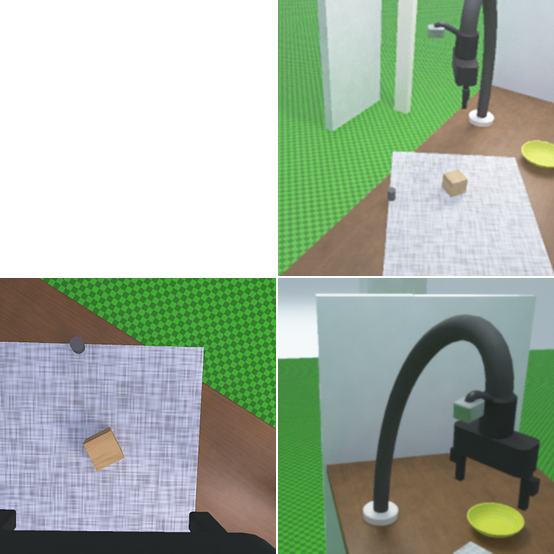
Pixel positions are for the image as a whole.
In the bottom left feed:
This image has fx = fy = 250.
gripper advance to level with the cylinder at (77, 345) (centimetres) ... 26.7
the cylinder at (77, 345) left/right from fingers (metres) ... 0.045 to the left
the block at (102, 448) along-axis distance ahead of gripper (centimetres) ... 25.3
